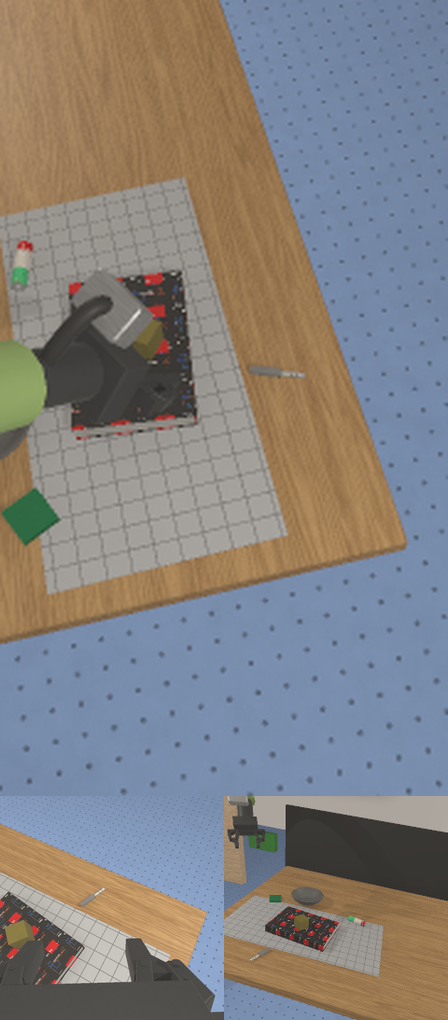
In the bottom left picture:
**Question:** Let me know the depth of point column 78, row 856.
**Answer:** About 1.49 m

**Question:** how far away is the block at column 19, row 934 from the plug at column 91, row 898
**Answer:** About 0.17 m

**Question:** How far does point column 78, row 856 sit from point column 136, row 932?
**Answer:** About 1.24 m

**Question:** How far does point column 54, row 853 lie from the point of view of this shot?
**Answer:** About 0.49 m

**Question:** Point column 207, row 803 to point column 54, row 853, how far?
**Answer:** About 1.80 m

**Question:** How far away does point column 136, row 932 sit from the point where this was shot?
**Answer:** About 0.40 m

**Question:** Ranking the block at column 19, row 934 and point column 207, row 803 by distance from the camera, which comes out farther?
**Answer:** Point column 207, row 803

